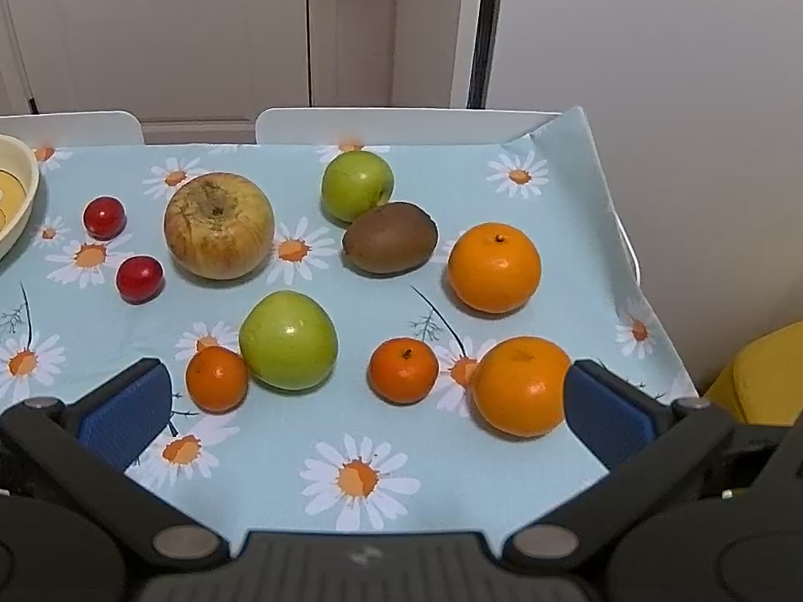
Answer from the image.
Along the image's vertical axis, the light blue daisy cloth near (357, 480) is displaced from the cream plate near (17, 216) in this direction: down.
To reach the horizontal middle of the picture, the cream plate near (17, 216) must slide right.
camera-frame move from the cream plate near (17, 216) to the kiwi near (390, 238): 281 millimeters to the right, 15 millimeters down and 0 millimeters forward
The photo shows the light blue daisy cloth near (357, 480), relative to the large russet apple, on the right.
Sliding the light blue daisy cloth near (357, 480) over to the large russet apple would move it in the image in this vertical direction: up.
